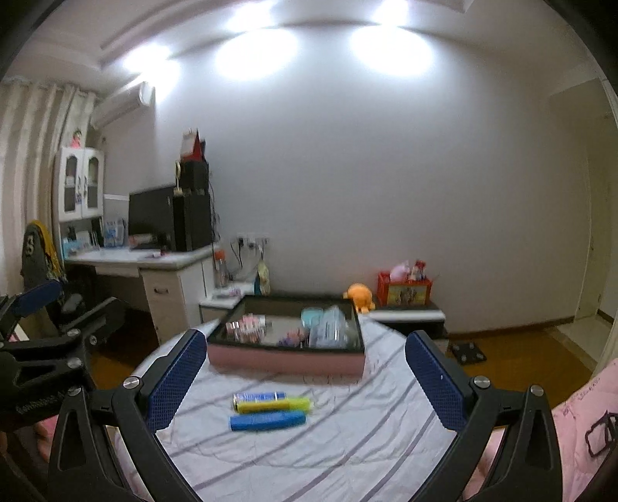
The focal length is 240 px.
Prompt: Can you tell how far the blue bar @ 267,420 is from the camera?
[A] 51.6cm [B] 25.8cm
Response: [B]

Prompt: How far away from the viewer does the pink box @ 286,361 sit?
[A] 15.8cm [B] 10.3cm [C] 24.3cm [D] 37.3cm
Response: [D]

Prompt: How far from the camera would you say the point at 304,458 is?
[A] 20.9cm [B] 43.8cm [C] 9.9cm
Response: [A]

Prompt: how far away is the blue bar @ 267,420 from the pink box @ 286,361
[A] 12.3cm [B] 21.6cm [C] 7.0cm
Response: [A]

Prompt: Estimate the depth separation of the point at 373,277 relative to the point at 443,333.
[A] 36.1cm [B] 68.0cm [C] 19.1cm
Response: [A]

